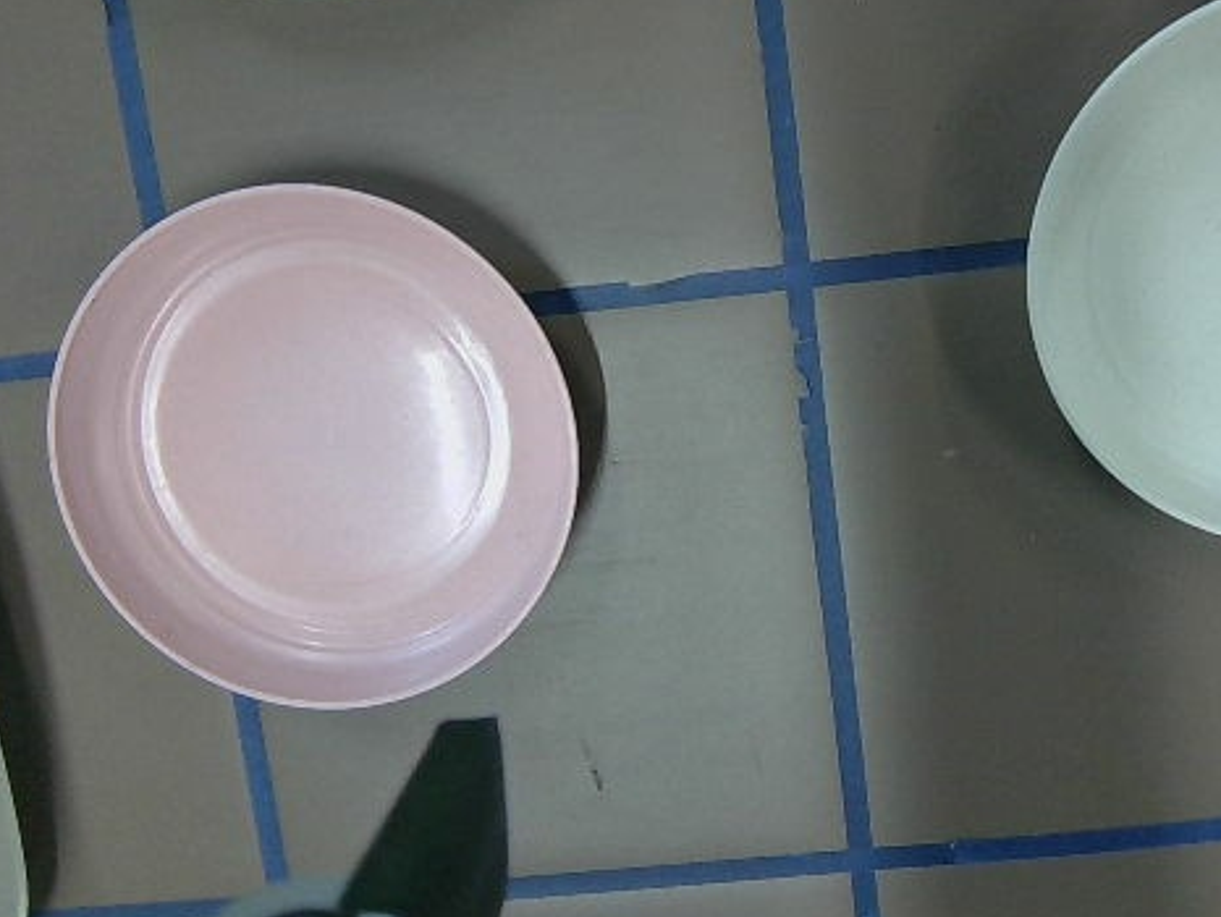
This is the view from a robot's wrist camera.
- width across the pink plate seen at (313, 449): 0.201 meters.
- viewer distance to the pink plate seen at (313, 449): 0.478 meters.
